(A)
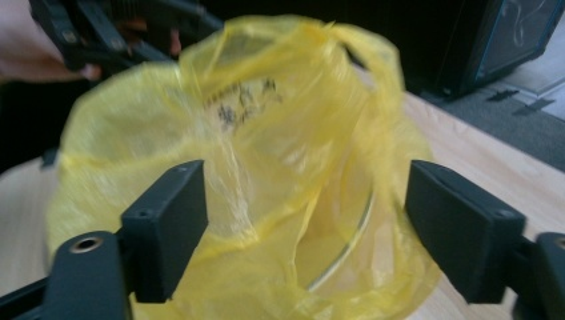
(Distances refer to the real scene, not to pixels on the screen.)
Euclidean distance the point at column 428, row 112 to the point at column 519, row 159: 0.119 m.
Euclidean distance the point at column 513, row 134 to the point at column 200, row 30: 1.427 m.
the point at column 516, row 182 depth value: 0.299 m.
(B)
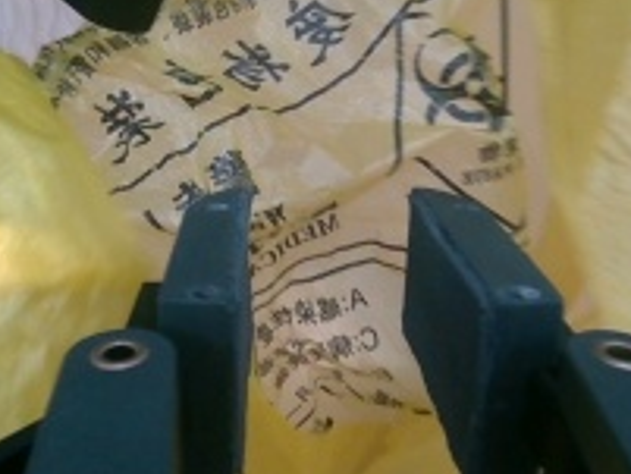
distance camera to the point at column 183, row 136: 0.159 m.
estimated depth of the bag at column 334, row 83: 0.161 m.
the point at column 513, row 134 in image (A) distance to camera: 1.197 m.
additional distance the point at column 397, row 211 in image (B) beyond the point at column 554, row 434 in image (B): 0.090 m.
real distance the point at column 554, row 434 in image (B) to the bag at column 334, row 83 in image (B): 0.104 m.
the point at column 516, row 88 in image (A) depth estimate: 1.403 m.
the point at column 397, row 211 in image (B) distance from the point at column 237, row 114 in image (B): 0.045 m.
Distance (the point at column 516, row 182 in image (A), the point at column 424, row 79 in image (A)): 1.278 m.
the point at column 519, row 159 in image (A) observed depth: 0.319 m.
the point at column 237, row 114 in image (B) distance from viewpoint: 0.161 m.
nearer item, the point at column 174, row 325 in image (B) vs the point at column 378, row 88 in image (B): The point at column 174, row 325 in image (B).
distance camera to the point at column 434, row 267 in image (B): 0.093 m.
